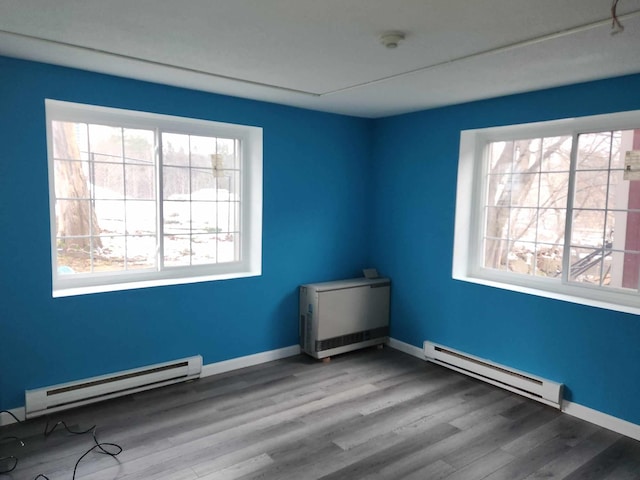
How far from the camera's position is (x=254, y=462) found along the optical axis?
103 inches

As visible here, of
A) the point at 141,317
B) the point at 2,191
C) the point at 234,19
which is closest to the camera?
the point at 234,19

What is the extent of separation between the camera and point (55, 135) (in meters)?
3.20

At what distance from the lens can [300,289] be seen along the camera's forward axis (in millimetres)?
4336

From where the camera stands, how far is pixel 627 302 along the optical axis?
3129mm

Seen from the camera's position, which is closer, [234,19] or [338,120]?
[234,19]

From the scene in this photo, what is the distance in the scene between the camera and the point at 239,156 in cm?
407

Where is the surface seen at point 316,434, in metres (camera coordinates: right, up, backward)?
(-0.02, -1.28, -2.93)

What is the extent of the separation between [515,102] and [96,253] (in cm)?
348

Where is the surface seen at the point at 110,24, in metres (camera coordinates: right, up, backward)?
(-1.03, 1.06, -2.19)

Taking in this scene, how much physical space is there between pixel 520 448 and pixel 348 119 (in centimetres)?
325

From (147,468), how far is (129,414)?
2.32 feet

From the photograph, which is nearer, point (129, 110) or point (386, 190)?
point (129, 110)

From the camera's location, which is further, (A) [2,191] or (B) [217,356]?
(B) [217,356]

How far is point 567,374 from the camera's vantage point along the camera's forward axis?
10.8ft

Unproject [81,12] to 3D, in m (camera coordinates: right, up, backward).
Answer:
(-1.10, 1.05, -2.06)

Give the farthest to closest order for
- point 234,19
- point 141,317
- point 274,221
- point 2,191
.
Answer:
point 274,221 → point 141,317 → point 2,191 → point 234,19

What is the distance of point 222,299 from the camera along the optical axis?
3857 mm

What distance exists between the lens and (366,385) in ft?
12.2

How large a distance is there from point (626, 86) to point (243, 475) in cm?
340

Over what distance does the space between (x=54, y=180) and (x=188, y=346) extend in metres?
1.62

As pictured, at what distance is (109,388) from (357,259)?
2.63m

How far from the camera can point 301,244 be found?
434 cm
